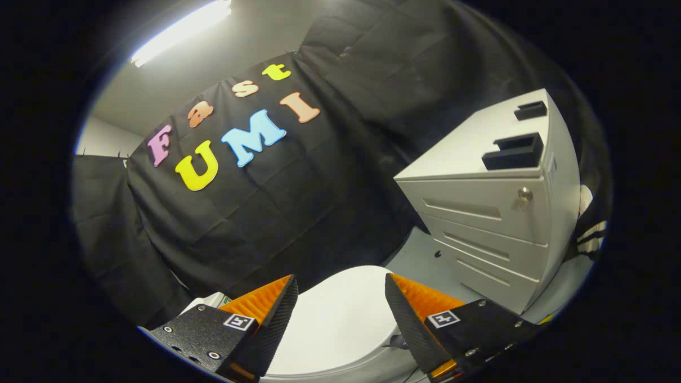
Prompt: How far is the white drawer cabinet seen at (490, 215) away from the spot at pixel (323, 82) in cm? Leave out the unit.
Response: 132.6

Prompt: I'd like the distance from the camera to the spot at pixel (384, 207). Report lengths in cm. Leave out the unit.
Response: 112.5

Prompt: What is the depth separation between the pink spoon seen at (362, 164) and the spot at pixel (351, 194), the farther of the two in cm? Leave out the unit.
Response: pink spoon not found

